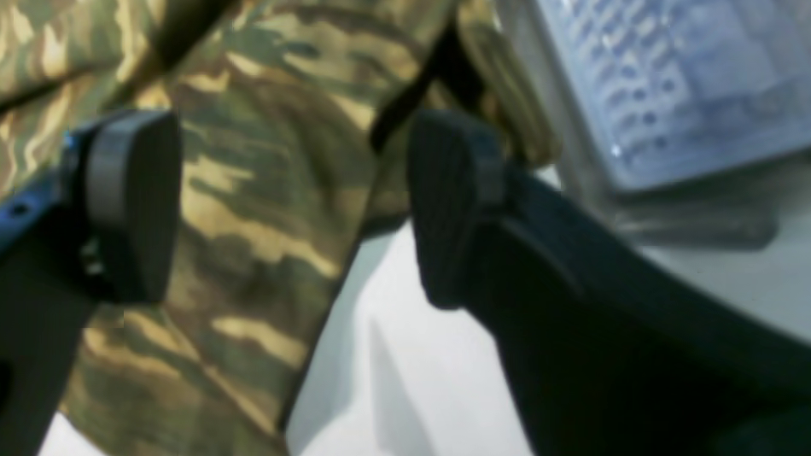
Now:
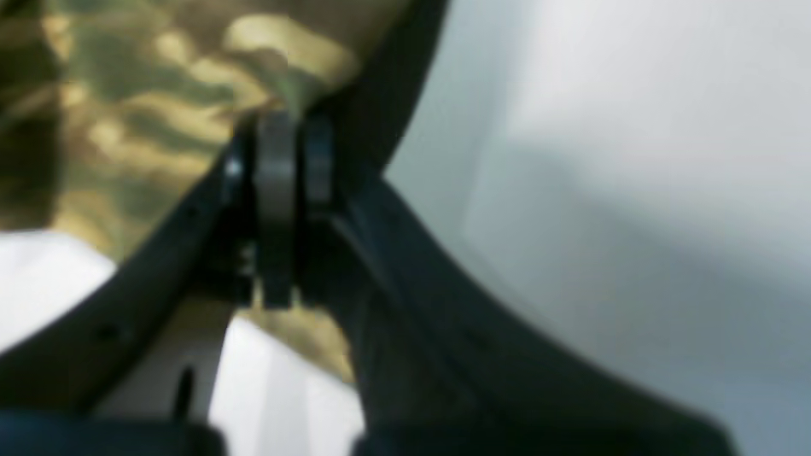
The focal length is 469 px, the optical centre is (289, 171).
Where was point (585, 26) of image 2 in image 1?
[391, 363]
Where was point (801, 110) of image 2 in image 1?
[482, 438]
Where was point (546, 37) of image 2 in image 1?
[372, 364]
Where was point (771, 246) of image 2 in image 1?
out of view
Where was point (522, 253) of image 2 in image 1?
out of view
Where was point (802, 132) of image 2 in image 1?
[482, 450]
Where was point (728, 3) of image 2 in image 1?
[457, 370]
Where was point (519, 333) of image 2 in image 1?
on the gripper
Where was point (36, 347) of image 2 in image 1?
on the gripper
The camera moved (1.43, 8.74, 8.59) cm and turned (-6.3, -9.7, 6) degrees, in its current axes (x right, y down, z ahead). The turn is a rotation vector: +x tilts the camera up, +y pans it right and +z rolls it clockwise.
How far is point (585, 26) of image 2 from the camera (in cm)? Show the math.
In image 1: (391, 363)
Lens distortion: small
With the camera's turn undone = (391, 363) rotated by (6.3, 9.7, -6) degrees = (490, 298)
Disparity in y = 298 - 26 = 272 px
Pixels from centre = 298 - 171 = 127 px
Depth = (focal length * move down - pixels from centre * move ahead) / disparity = (469 * 8.74 - 127 * 8.59) / 272 = (4099.06 - 1090.93) / 272 = 3008.13 / 272 = 11.1 cm
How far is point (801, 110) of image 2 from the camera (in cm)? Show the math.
In image 1: (482, 438)
Lens distortion: too large to triangulate
Depth ≈ 9.2 cm
